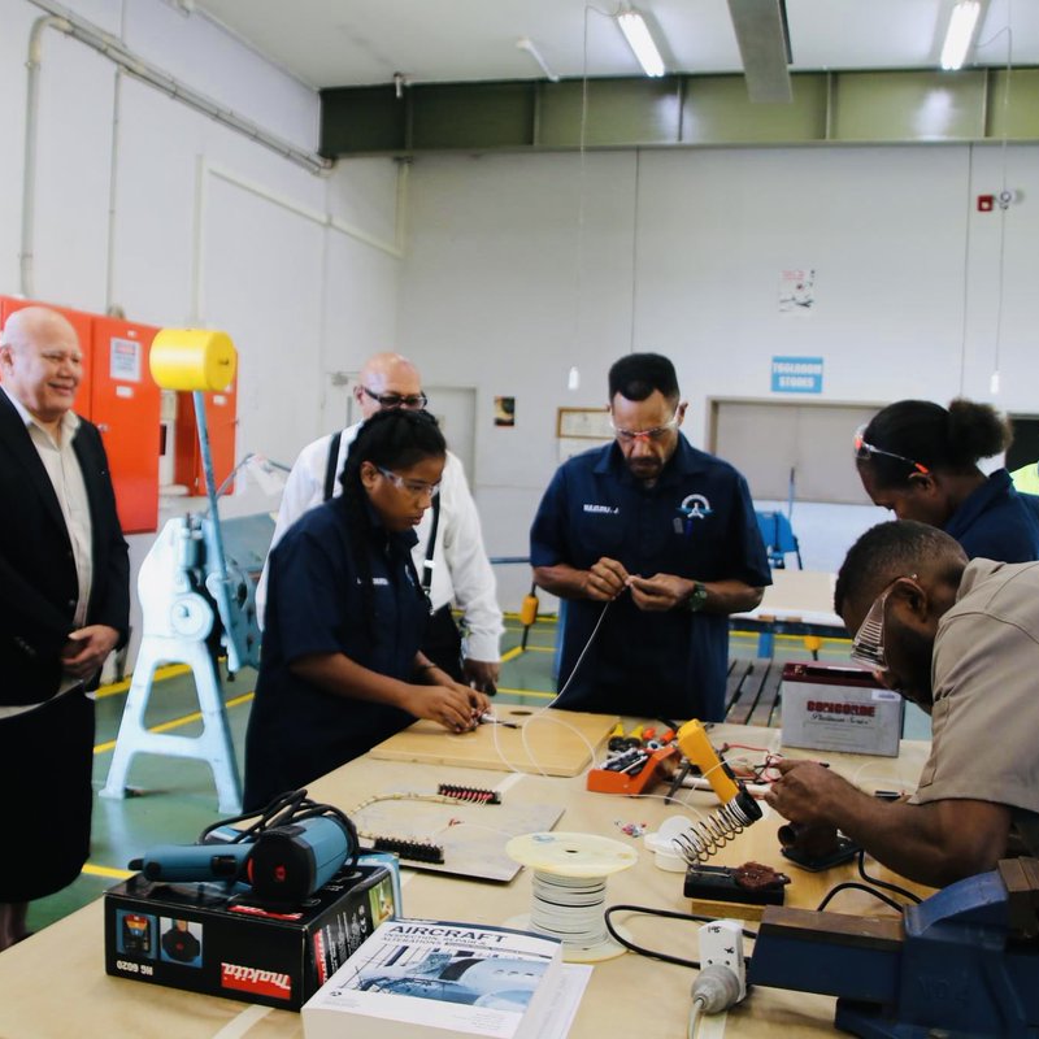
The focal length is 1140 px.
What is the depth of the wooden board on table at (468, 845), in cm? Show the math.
Endpoints: (351, 812), (554, 828)
Real size ≈ 33.7 cm
Size in pixels = √((554 − 351)² + (828 − 812)²) = 204 px
Distance = focal length × real size ÷ size in pixels = 1140 × 33.7 ÷ 204 = 188.3 cm
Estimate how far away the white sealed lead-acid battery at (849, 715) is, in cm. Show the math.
Endpoints: (780, 708), (904, 708)
Real size ≈ 27.3 cm
Size in pixels = 904 − 780 = 124 px
Distance = focal length × real size ÷ size in pixels = 1140 × 27.3 ÷ 124 = 251.0 cm
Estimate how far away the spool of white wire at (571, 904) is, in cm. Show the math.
Endpoints: (506, 851), (637, 851)
Real size ≈ 16.6 cm
Size in pixels = 637 − 506 = 131 px
Distance = focal length × real size ÷ size in pixels = 1140 × 16.6 ÷ 131 = 144.5 cm
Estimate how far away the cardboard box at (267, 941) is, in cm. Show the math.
Endpoints: (104, 930), (400, 915)
Real size ≈ 34.3 cm
Size in pixels = √((400 − 104)² + (930 − 915)²) = 296 px
Distance = focal length × real size ÷ size in pixels = 1140 × 34.3 ÷ 296 = 132.1 cm
